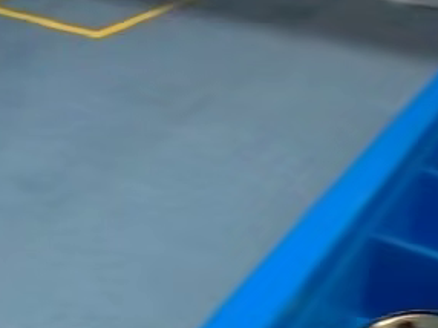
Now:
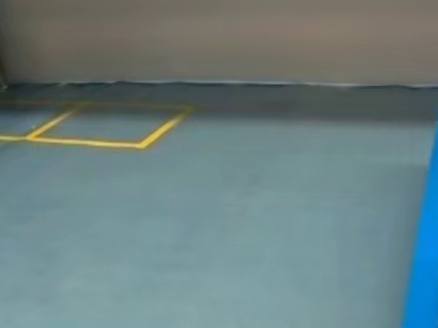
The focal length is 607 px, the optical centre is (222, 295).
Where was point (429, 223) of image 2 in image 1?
[305, 236]
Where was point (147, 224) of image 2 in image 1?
[25, 140]
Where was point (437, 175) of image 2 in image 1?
[380, 149]
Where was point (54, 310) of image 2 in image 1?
out of view
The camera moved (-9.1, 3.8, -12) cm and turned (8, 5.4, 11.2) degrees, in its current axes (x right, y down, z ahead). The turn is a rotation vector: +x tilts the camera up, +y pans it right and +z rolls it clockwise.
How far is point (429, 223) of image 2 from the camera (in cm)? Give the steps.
Match in image 1: (305, 236)
Lens distortion: small
Without the rotation = (305, 236) rotated by (-8, -5.4, -11.2) degrees = (243, 311)
Disparity in x = 243 − 429 = -186 px
Pixels from centre = 243 − 222 = 21 px
Depth = (focal length × move right − pixels from centre × move ahead) ÷ disparity = (607 × (-9.1) − 21 × (-12)) ÷ (-186) = (-5523.7 − (-252)) ÷ (-186) = -5271.7 ÷ (-186) = 28.3 cm
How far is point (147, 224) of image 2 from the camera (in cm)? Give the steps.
Match in image 1: (25, 140)
Lens distortion: small
Without the rotation = (25, 140) rotated by (-8, -5.4, -11.2) degrees = (-54, 270)
Disparity in x = -54 − 147 = -201 px
Pixels from centre = -54 − 222 = -276 px
Depth = (focal length × move right − pixels from centre × move ahead) ÷ disparity = (607 × (-9.1) − (-276) × (-12)) ÷ (-201) = (-5523.7 − 3312) ÷ (-201) = -8835.7 ÷ (-201) = 44.0 cm
